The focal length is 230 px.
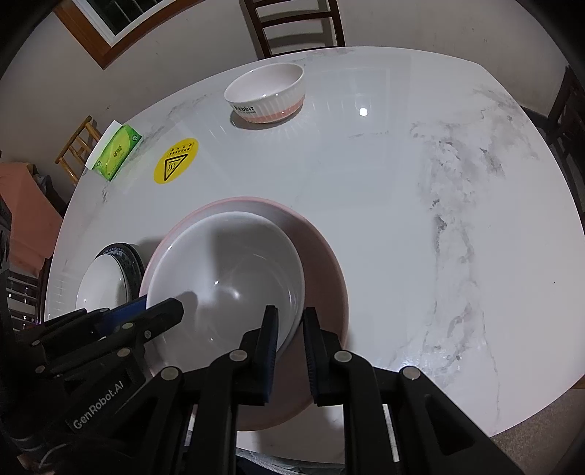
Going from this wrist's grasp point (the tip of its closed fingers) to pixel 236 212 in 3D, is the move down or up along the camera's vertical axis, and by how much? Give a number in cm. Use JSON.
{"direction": "up", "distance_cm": 6.3}

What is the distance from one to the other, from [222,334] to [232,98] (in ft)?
0.989

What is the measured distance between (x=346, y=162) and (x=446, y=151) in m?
0.133

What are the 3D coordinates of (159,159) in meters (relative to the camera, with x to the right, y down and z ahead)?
(-0.238, -0.171, 0.338)

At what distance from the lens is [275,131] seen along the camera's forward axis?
0.276 meters

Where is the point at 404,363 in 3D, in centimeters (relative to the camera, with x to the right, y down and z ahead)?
(9.8, 9.4, 15.5)

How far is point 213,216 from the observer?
146 mm

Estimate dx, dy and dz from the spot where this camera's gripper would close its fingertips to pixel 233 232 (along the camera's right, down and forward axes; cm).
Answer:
(-4.0, -5.0, 2.4)

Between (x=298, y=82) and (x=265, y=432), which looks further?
(x=298, y=82)

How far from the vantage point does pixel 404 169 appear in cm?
21.0

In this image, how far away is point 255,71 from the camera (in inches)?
10.14

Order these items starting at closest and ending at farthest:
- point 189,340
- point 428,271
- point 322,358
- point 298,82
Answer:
point 322,358 → point 189,340 → point 428,271 → point 298,82

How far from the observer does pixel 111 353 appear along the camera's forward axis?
70 millimetres

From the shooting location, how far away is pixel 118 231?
30.8 centimetres

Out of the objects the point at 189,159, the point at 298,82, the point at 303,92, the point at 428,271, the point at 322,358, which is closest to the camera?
the point at 322,358

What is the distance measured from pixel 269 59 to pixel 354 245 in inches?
19.54

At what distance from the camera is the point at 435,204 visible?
190 mm

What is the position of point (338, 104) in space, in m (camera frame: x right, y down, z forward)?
(0.072, -0.215, 0.268)

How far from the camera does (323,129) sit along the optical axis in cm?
25.6

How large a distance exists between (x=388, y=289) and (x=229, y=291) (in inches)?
5.25

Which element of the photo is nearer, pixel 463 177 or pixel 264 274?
pixel 264 274

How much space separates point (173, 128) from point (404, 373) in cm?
51.2

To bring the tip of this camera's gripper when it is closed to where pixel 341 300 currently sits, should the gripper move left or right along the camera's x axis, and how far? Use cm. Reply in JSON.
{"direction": "right", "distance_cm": 2.5}

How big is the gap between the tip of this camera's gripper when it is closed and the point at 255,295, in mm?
45

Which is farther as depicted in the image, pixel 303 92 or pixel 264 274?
pixel 303 92

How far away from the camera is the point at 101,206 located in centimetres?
36.4

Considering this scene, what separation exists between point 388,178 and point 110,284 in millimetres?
398
